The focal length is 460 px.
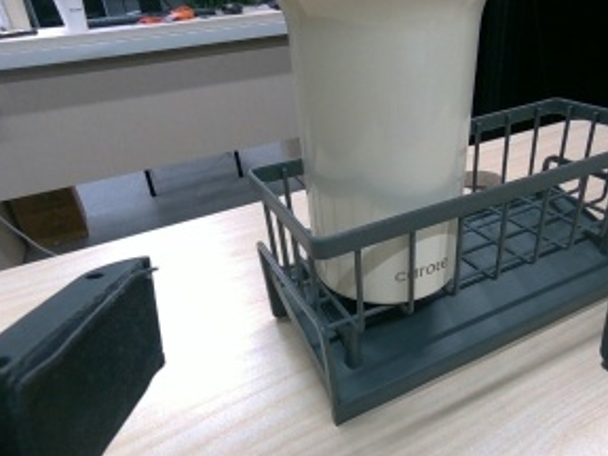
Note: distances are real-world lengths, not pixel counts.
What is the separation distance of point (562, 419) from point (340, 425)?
0.352 ft

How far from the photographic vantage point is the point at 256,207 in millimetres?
461

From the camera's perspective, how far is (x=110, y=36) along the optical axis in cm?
136.0

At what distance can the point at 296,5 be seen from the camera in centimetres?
17.3

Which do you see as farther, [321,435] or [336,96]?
[321,435]

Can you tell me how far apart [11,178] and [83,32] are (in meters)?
0.476

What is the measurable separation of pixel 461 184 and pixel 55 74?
4.667ft

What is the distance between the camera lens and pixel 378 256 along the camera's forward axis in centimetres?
20.7

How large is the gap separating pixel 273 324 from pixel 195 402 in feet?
0.231

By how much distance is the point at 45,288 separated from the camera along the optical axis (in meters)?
0.370

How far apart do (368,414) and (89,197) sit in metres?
2.308

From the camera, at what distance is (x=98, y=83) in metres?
1.382

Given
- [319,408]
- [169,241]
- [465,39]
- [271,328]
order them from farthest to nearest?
1. [169,241]
2. [271,328]
3. [319,408]
4. [465,39]

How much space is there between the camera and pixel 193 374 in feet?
0.876

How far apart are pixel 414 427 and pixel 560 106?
9.47 inches

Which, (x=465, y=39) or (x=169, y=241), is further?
(x=169, y=241)

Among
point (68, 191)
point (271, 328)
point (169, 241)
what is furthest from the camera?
point (68, 191)

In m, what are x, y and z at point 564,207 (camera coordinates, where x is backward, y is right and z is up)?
(-0.307, 0.184, 0.014)

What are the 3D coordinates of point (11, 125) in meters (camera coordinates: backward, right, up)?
(-1.360, -0.816, 0.287)

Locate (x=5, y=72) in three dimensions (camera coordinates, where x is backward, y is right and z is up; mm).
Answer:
(-1299, -794, 414)

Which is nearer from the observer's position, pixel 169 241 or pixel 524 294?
pixel 524 294

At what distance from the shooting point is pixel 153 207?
2.084 metres

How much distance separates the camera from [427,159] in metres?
0.187
